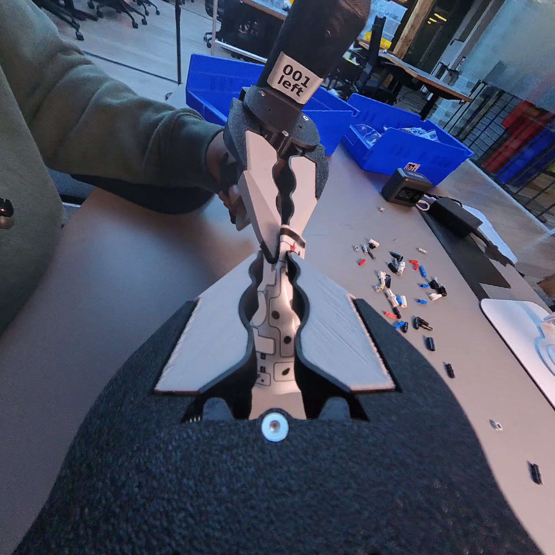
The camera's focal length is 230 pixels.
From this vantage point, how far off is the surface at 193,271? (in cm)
25.8 cm
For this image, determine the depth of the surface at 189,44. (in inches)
131.6 in
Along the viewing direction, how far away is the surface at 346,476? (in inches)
1.7 in
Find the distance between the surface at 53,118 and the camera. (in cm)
24.8 cm
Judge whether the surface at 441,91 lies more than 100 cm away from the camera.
yes
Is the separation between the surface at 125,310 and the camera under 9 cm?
no
